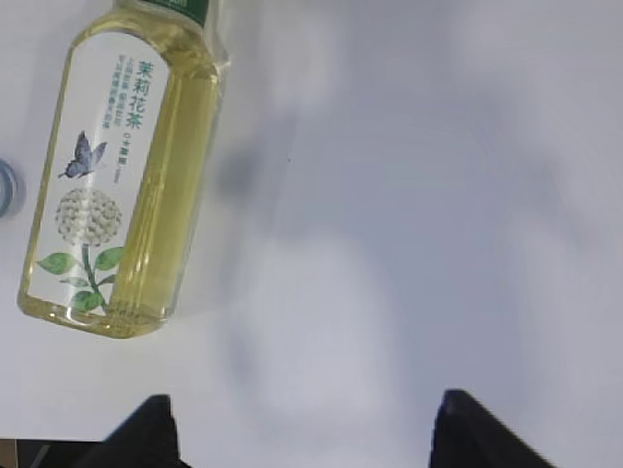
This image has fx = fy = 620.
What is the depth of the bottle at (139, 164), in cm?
28.6
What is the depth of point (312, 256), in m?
0.32
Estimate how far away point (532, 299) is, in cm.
30.7
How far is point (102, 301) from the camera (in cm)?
26.6
